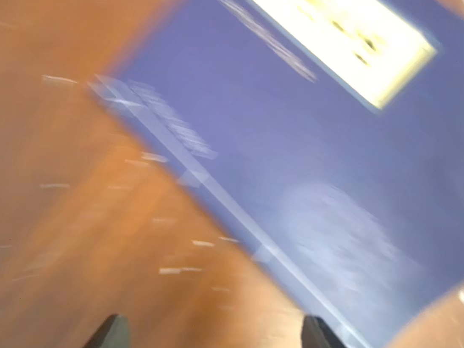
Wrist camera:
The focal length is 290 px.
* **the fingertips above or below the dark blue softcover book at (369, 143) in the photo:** below
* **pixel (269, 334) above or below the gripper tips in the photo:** below
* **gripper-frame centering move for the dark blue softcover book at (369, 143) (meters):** 0.083 to the right; 0.022 up
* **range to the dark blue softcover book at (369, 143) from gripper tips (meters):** 0.116
